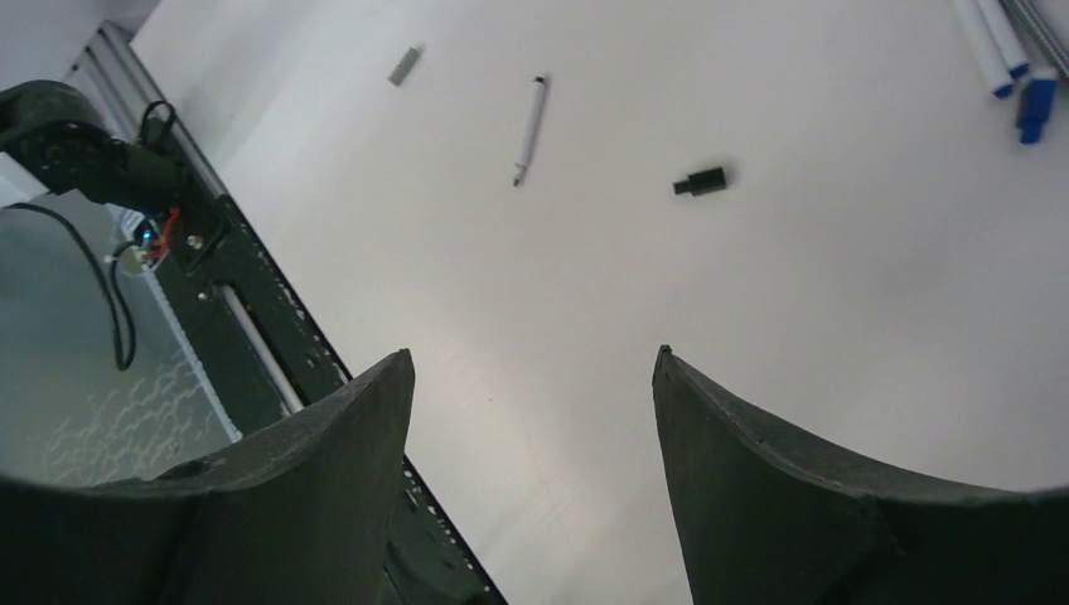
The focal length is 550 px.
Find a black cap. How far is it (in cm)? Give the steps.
Pixel: (700, 183)
Opposite edges: (673, 189), (726, 176)
Apparent size = √((726 - 673)² + (189 - 176)²) = 55 px
Actual size ≈ 3.4 cm
Depth = focal length × actual size / apparent size = 550 × 3.4 / 55 = 34.0 cm
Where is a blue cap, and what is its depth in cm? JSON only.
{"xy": [1036, 105], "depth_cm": 29.1}
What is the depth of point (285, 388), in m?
0.471
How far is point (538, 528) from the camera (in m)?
0.367
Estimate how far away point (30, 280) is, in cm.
65.1
